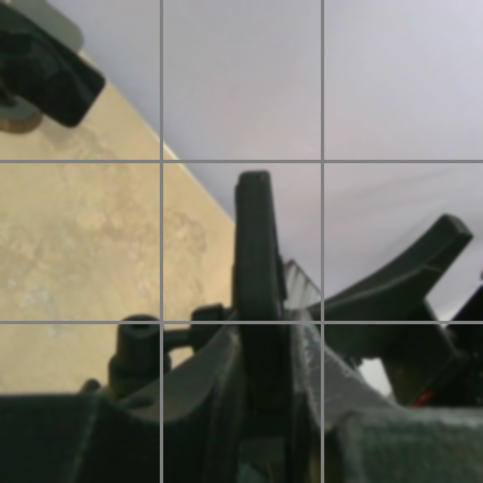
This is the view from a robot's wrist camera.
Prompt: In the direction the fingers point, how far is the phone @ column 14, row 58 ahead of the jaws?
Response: 331 mm

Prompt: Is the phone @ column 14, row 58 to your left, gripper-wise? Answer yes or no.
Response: yes

